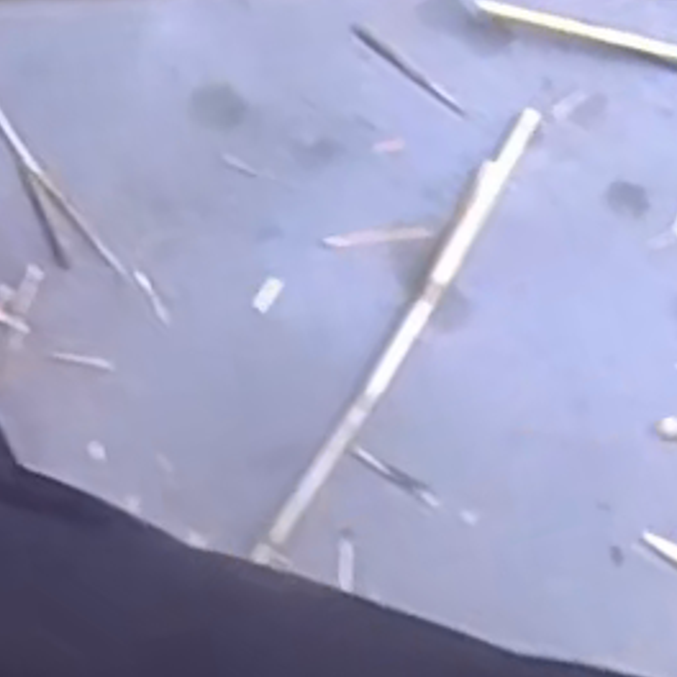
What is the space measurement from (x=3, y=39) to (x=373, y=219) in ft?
0.753

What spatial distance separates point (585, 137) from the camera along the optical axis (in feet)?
2.528

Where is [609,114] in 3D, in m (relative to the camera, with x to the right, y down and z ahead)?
(0.148, -0.122, 0.771)

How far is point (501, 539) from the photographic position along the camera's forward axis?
2.404 ft

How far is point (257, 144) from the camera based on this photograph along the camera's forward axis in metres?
0.784

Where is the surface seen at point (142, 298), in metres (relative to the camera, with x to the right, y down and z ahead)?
(-0.103, -0.022, 0.767)

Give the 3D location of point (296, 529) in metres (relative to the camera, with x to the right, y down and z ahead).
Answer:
(-0.020, 0.094, 0.732)

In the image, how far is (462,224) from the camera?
76.3cm

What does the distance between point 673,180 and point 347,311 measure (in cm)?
19.0

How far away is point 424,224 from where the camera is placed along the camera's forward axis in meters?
0.764

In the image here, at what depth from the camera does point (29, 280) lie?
768 mm

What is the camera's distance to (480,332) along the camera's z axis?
755 millimetres

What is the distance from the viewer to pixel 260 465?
748mm

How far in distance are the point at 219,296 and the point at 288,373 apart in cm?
5.6

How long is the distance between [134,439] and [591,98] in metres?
0.303

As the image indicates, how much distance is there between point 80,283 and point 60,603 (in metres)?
0.426

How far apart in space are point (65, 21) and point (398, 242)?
22.6cm

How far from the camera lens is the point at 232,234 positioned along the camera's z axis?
77.4 cm
